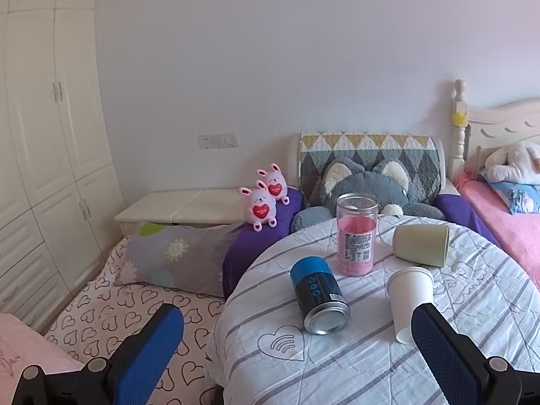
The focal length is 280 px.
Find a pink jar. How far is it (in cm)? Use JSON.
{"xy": [357, 211], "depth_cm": 43.2}
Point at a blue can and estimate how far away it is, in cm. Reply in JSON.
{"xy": [325, 310], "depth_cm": 34.5}
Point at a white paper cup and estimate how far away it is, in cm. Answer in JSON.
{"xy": [409, 288], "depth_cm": 35.1}
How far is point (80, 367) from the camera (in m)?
0.54
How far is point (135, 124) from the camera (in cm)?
159.1
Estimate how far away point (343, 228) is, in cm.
45.3
